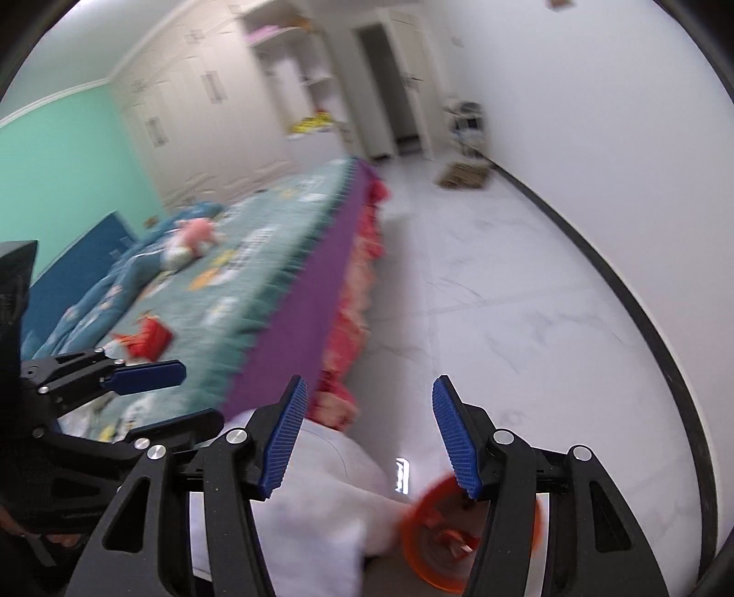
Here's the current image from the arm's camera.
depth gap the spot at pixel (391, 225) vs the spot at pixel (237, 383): 1.39 meters
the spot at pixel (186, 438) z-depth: 0.10 meters
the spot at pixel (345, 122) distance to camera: 2.14 meters
